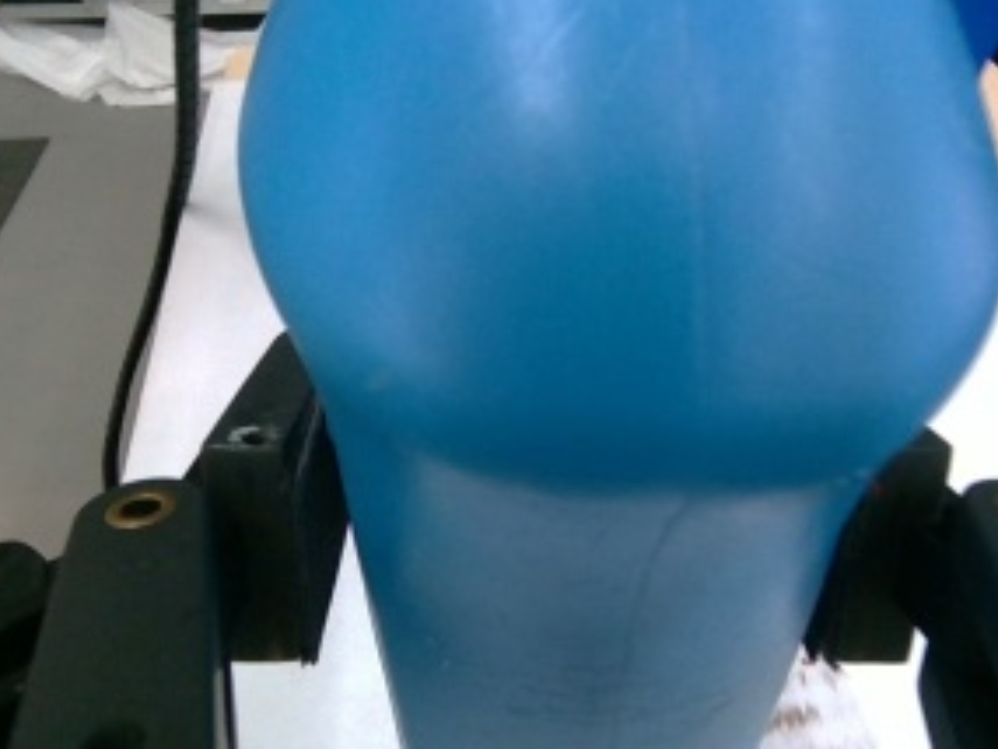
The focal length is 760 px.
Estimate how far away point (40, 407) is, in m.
1.161
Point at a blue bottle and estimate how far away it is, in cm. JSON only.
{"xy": [625, 197], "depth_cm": 4.6}
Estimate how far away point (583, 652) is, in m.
0.068
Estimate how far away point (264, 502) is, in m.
0.073
